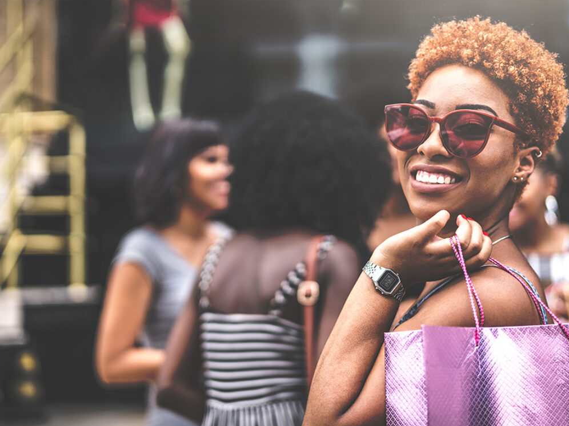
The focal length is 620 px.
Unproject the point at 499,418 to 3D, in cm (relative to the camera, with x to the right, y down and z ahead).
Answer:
(28, 27, 81)

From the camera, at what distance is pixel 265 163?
1511 millimetres

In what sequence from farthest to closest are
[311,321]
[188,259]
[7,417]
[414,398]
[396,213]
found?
[7,417] > [188,259] > [396,213] > [311,321] > [414,398]

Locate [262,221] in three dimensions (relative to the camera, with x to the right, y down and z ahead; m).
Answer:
(-0.05, 0.02, 1.51)

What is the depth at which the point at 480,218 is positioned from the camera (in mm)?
915

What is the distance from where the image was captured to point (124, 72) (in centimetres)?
625

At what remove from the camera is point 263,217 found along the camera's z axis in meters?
1.50

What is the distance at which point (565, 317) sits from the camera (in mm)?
1852

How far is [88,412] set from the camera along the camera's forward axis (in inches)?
198

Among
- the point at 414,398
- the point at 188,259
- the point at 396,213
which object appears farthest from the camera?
the point at 188,259

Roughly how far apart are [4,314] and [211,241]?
2.21 meters

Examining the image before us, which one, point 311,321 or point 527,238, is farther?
point 527,238

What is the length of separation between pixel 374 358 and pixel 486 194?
29cm

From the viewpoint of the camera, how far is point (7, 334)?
3970 mm

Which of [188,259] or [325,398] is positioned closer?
[325,398]

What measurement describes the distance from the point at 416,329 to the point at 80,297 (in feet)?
13.7

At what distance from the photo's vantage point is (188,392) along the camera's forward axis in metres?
1.56

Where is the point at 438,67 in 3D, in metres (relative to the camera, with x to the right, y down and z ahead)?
(0.23, -0.22, 0.93)

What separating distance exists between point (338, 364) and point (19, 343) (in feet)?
11.5

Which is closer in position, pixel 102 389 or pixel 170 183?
pixel 170 183

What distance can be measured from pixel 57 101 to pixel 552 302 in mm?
5551

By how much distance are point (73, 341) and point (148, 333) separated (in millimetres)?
3034

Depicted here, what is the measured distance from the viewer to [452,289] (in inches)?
34.2
